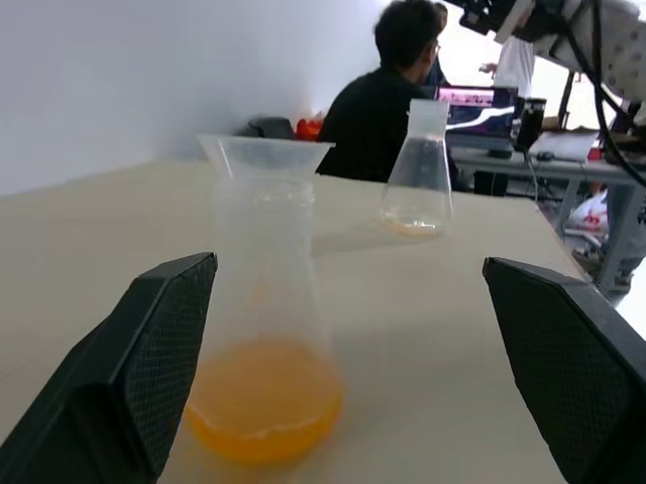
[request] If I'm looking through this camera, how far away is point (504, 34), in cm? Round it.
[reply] The camera is 33 cm from point (504, 34).
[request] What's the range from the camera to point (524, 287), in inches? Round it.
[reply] Point (524, 287) sits about 3 in away.
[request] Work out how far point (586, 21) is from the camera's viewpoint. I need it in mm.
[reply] Around 306 mm.
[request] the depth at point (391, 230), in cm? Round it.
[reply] Its depth is about 51 cm.
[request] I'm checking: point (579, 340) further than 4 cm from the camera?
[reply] yes
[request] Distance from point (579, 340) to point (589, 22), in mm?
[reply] It comes to 345 mm.
